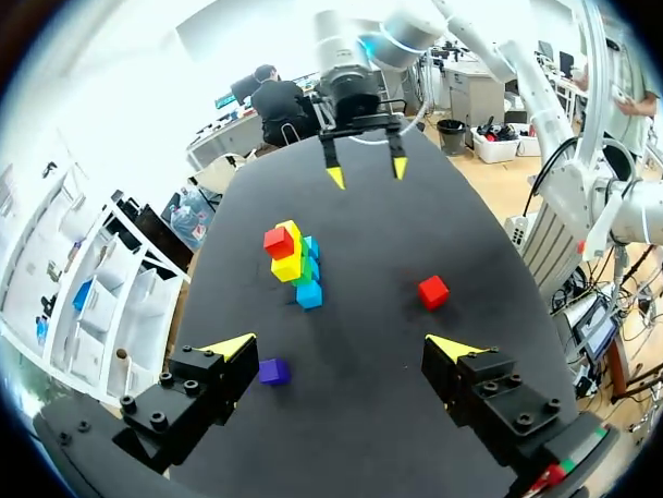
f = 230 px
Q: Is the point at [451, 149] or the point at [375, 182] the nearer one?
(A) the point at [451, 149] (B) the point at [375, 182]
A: B
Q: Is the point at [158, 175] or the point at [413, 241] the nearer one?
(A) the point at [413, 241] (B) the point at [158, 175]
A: A
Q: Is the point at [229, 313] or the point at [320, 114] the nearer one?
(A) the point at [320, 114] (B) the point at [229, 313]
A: B
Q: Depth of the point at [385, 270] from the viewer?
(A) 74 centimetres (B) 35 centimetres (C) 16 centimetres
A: B
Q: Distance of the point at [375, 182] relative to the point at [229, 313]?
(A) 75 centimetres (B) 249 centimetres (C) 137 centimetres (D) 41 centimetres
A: D
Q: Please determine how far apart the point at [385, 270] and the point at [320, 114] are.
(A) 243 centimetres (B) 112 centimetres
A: A
